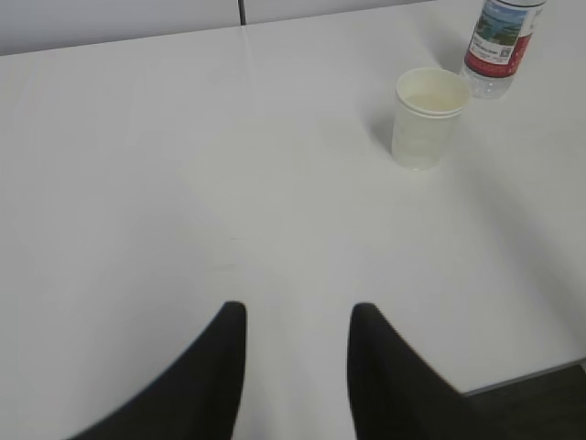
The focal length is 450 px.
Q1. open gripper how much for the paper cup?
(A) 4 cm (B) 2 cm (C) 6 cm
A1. (C)

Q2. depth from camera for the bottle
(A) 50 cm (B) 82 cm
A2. (A)

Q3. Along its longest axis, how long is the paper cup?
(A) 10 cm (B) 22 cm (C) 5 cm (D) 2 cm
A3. (A)

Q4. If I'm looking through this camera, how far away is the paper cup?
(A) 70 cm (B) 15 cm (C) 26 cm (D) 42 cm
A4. (D)

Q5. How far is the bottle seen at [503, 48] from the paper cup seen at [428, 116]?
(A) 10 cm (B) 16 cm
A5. (B)

